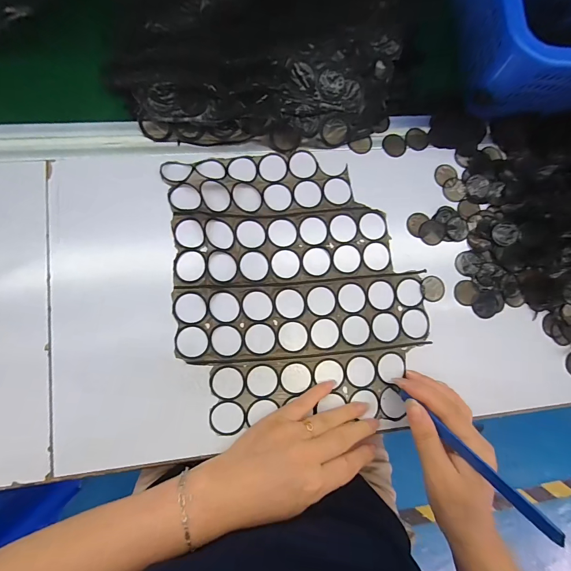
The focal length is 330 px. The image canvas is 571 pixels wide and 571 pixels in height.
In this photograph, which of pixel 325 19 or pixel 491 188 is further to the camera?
pixel 491 188

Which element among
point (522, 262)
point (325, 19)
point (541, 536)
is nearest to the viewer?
point (325, 19)

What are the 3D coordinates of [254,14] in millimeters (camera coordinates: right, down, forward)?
(-33, -280, 337)

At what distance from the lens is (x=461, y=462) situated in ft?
0.89

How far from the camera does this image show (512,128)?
37.6 cm

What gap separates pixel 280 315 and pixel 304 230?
93mm

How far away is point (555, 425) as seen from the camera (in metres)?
1.10

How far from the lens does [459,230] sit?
1.187 feet

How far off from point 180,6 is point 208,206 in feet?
0.71

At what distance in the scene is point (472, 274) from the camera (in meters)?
0.36

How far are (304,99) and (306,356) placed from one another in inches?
10.23

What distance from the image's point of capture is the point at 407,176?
1.195 feet

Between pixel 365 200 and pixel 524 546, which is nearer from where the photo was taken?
pixel 365 200

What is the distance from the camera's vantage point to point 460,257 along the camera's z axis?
36.0 centimetres

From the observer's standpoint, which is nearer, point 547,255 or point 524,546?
point 547,255

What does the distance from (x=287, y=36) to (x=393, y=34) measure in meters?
0.11

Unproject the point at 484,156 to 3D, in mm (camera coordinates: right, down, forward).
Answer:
(230, -149, 377)

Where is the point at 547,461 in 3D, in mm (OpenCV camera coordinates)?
(886, 595, 1099)

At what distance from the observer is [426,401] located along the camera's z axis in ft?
0.95

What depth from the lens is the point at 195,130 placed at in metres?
0.34

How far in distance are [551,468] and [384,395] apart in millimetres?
1220

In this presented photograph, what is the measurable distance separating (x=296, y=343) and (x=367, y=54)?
0.31 m

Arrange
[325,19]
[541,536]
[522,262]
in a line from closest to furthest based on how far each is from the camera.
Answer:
[325,19], [522,262], [541,536]
